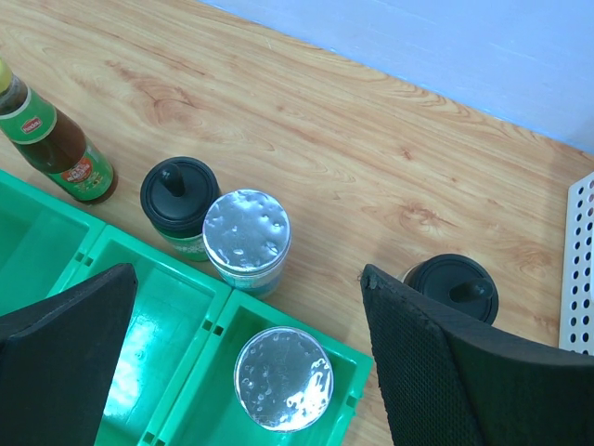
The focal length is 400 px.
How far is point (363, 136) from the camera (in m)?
0.445
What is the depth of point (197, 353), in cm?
30.3
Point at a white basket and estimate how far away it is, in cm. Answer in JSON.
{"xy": [592, 325], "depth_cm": 33.0}
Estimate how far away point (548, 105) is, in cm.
40.7
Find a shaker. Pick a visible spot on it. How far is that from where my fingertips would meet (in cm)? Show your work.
Where the fingertips would meet: pixel (244, 273), depth ≈ 14.9 cm
Shaker: pixel (180, 188), depth ≈ 29.6 cm
Ahead = object depth − fingertip depth = 29.6 − 14.9 = 14.7 cm
Right of the fingertips ≈ -5.3 cm
Down from the fingertips ≈ -4.3 cm
Distance = √(ahead² + right² + down²) = √(14.7² + (-5.3)² + (-4.3)²) = 16.2 cm
